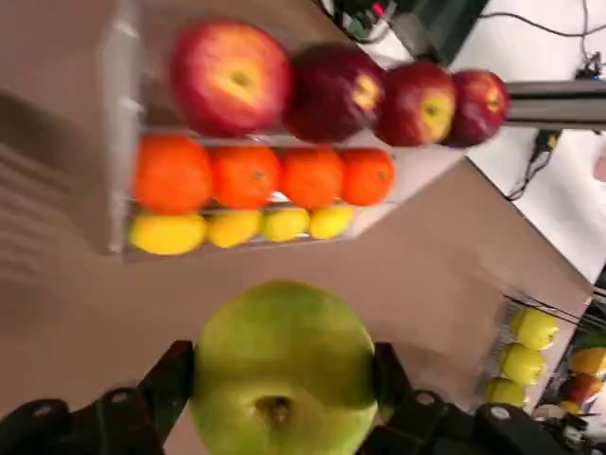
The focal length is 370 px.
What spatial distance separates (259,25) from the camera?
1.536 feet

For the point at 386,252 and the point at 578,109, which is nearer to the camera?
the point at 578,109

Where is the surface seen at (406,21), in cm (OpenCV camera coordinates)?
(15.1, -31.4, 54.1)

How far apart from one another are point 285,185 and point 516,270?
0.873 metres

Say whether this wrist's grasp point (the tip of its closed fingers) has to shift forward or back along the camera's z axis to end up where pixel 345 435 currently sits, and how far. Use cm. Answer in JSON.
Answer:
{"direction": "back", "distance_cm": 2.7}

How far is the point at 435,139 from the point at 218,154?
0.630ft

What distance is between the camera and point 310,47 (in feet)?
0.900

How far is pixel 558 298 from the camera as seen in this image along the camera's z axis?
1.207 m

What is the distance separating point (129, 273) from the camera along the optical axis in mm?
465

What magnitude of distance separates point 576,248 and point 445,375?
0.655 metres

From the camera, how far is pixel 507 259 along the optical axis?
96.4cm

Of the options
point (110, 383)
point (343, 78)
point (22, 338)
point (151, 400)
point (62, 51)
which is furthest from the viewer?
point (110, 383)

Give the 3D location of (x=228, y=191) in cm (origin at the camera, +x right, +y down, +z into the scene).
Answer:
(-7.2, -4.0, 34.9)

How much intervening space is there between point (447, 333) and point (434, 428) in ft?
2.930

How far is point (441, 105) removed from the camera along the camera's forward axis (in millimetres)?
294

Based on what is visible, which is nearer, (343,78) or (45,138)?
(343,78)

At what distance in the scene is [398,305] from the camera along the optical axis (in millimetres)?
771

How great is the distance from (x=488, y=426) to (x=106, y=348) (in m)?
0.500

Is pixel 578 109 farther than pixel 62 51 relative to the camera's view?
No

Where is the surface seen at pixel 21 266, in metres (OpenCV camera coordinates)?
(-0.313, 0.038, 0.402)

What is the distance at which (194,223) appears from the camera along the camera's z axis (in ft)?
1.437

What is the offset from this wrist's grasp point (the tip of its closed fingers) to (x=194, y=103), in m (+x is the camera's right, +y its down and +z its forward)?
(-0.059, -0.129, 0.068)

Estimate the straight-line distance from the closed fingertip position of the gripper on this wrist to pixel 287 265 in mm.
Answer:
437

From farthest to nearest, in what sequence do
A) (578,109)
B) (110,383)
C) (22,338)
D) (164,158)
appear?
(110,383) > (22,338) > (578,109) > (164,158)

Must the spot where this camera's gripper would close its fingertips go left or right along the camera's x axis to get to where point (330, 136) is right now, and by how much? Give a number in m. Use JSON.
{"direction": "right", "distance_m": 0.029}

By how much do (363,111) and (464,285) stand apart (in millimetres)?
741

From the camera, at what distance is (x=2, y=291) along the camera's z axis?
0.399 m
